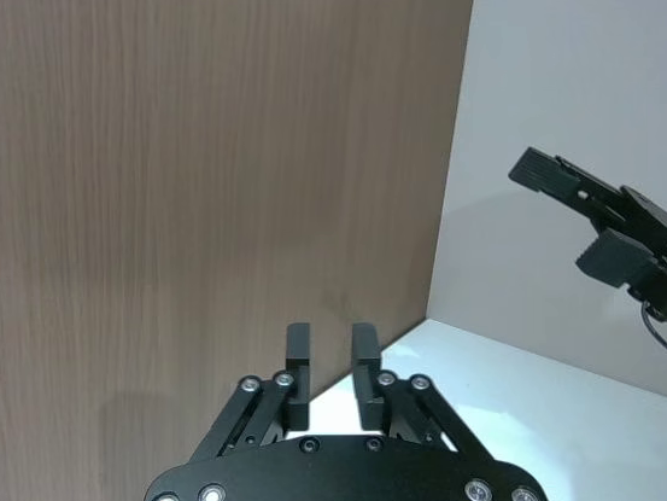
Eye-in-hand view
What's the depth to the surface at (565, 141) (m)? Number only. 0.738
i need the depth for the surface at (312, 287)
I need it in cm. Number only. 52.7
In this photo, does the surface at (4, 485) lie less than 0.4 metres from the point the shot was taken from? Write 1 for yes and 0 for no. 1
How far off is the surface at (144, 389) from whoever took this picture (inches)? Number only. 13.6
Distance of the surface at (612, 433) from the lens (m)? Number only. 0.688
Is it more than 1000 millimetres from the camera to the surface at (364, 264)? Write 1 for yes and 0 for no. 0
